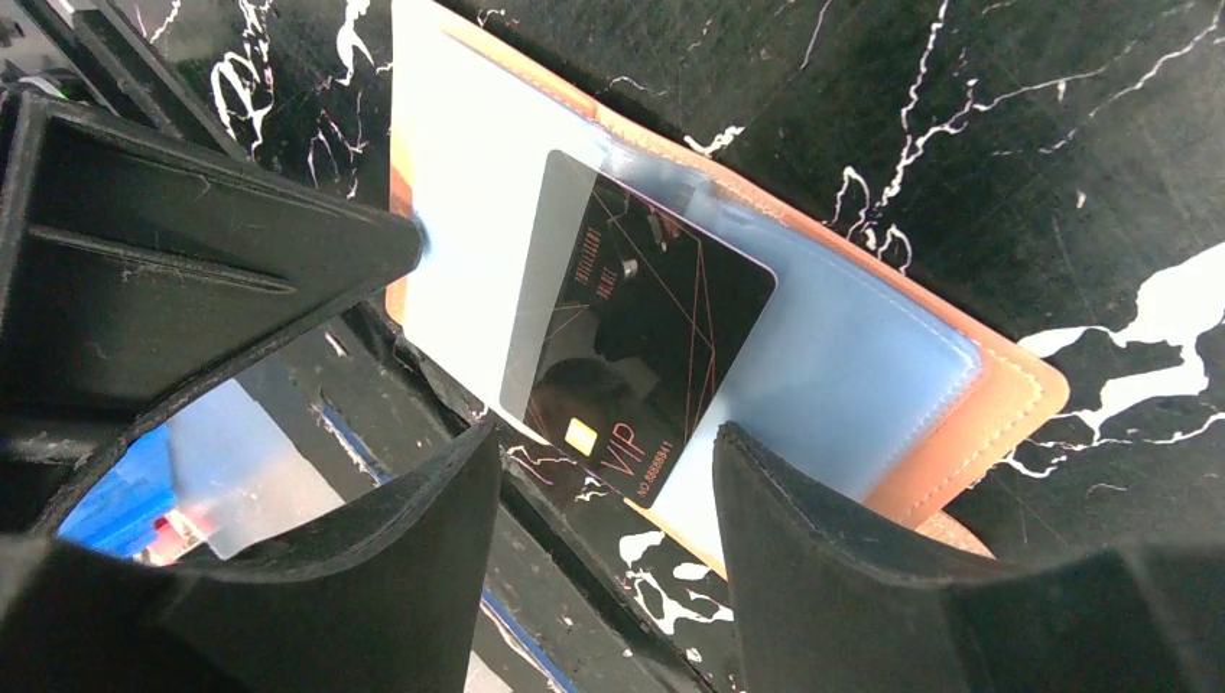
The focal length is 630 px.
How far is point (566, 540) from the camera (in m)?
0.235
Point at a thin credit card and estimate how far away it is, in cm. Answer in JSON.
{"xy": [645, 296], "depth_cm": 13.4}
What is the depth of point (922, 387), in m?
0.112
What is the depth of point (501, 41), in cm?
13.7
